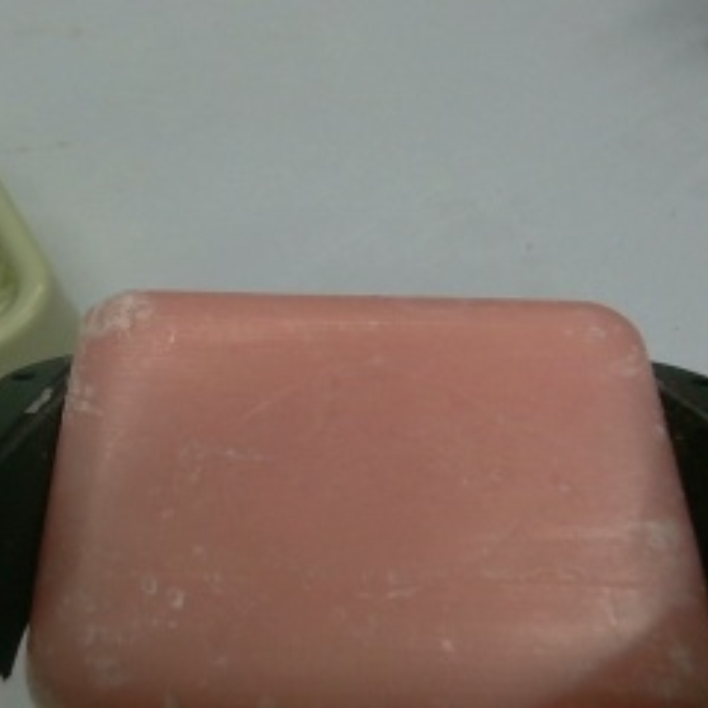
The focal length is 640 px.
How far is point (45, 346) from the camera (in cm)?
16.2
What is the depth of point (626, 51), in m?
0.263
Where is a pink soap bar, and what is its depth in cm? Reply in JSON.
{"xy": [370, 523], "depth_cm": 6.3}
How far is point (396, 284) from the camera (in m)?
0.199
